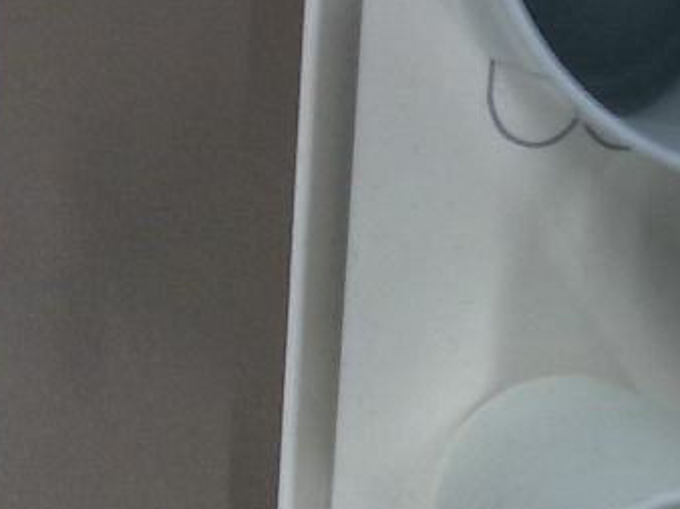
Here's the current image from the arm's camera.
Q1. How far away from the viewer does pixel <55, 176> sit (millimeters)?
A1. about 194mm

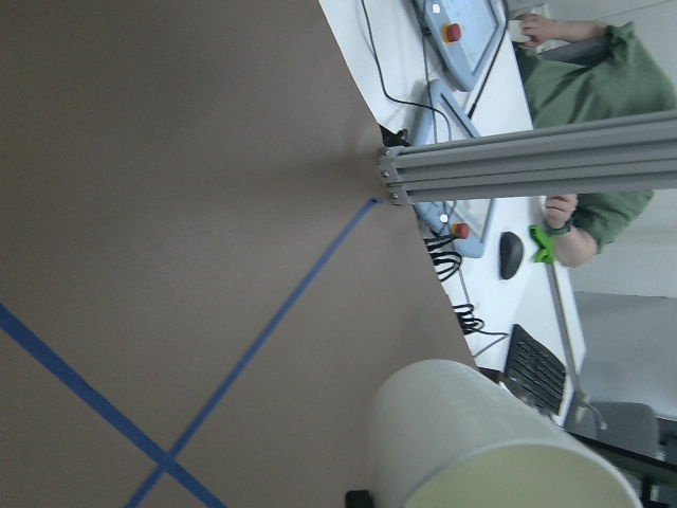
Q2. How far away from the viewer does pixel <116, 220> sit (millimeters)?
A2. about 352mm

